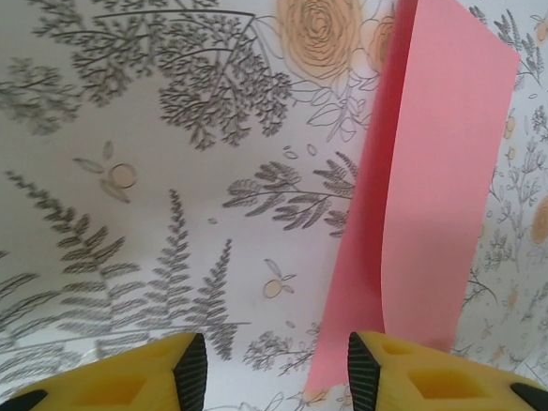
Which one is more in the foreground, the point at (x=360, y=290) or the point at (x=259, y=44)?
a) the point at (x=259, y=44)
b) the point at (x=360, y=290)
a) the point at (x=259, y=44)
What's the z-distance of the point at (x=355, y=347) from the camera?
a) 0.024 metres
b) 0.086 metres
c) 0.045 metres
b) 0.086 metres
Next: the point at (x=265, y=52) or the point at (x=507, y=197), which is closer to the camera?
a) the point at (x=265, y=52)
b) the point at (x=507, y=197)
a) the point at (x=265, y=52)
